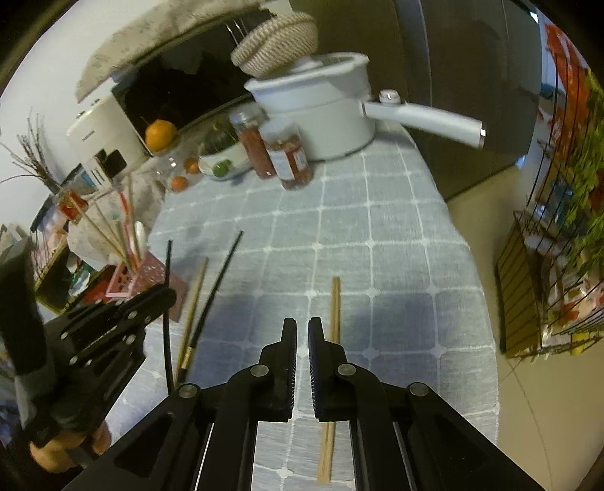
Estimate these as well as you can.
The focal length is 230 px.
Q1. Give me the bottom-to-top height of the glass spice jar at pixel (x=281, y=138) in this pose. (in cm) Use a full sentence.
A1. The glass spice jar at pixel (x=281, y=138) rises 11.5 cm from the table.

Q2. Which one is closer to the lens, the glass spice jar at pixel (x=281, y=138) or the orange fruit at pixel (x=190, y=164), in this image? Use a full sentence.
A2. Of the two, the glass spice jar at pixel (x=281, y=138) and the orange fruit at pixel (x=190, y=164), the one nearest the camera is the glass spice jar.

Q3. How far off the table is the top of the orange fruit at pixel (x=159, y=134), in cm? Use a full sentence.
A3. The top of the orange fruit at pixel (x=159, y=134) is 19.1 cm above the table.

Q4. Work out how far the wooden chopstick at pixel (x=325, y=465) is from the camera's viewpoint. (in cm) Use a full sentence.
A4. From the lens, the wooden chopstick at pixel (x=325, y=465) is about 16.4 cm away.

